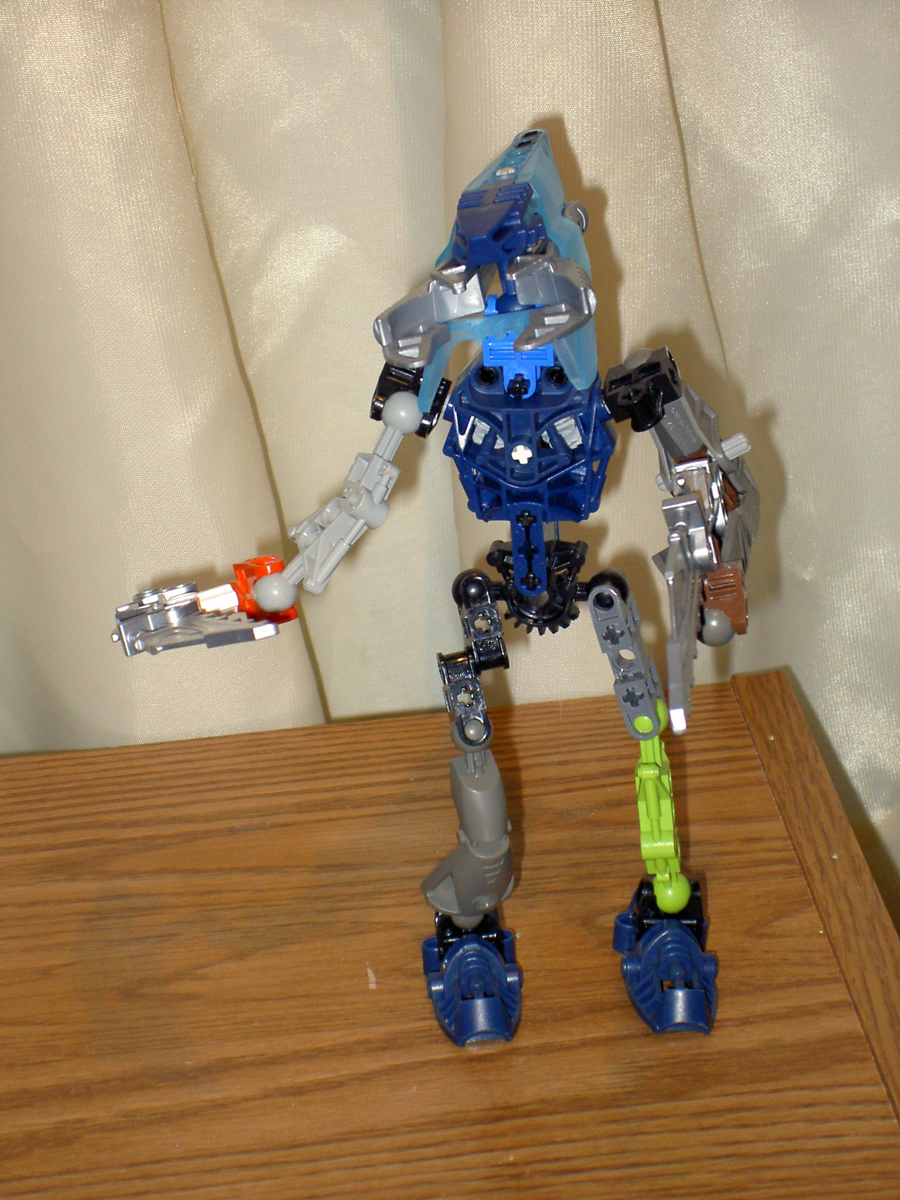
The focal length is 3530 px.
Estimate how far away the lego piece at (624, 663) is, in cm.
83.4
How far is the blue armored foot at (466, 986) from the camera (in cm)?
86.8
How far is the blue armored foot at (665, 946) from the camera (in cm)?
86.8
